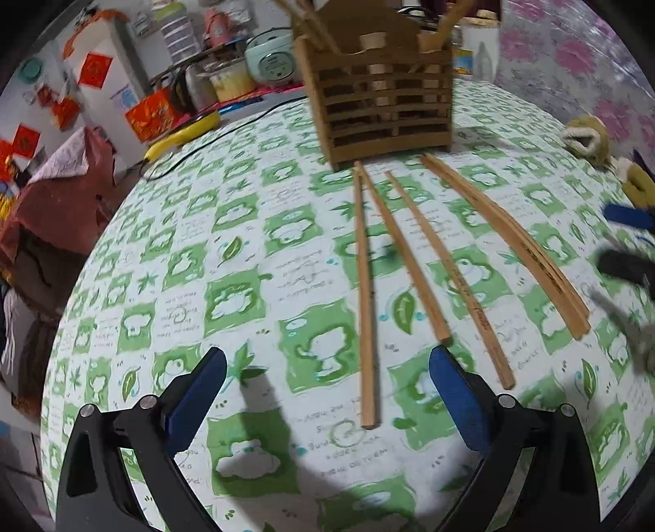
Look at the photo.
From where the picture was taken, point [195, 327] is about 0.14 m away.
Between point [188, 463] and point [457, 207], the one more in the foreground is point [188, 463].
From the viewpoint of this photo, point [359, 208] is 0.19 m away.
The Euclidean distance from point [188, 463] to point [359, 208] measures 0.20 m.
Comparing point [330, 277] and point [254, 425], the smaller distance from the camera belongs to point [254, 425].
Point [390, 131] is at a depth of 0.21 m.
